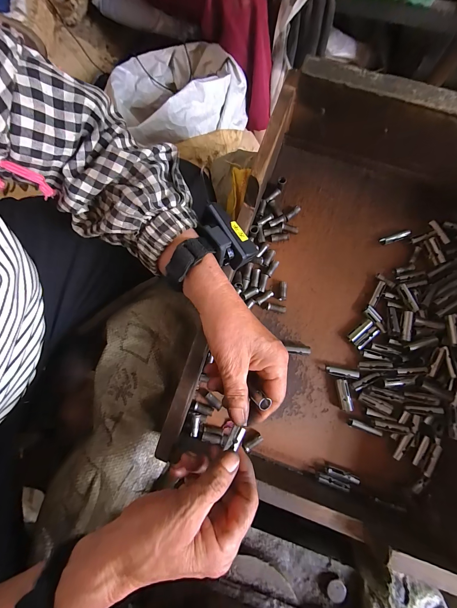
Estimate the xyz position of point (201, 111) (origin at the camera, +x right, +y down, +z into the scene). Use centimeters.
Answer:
(-5.7, -40.0, 51.8)

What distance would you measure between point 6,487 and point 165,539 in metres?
0.407

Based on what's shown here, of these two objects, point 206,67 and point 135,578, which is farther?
point 206,67

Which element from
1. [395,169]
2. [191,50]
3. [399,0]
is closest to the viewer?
[395,169]

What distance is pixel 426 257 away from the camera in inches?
13.34

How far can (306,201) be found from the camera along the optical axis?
14.29 inches

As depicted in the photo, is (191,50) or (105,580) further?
(191,50)

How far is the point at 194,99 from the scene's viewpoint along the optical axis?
0.507 meters

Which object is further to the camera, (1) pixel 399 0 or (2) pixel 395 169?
(1) pixel 399 0

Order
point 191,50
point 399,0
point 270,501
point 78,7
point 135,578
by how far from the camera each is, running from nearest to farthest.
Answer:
1. point 135,578
2. point 270,501
3. point 399,0
4. point 191,50
5. point 78,7

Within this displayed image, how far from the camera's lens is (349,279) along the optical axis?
1.139 ft

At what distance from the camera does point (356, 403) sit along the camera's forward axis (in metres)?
0.316

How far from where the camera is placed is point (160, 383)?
1.085 feet

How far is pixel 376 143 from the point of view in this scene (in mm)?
327

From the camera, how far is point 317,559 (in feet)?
0.878

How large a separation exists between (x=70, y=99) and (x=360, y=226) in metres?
0.357

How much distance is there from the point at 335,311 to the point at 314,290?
3.9 centimetres

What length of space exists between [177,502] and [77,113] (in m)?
0.323

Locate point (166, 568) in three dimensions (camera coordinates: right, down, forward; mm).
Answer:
(-43, 183, 178)

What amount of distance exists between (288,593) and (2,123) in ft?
1.558

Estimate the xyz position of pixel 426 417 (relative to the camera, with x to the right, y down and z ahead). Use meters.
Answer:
(0.235, 0.135, 0.306)

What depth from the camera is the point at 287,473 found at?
0.307 metres

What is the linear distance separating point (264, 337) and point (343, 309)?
171 millimetres
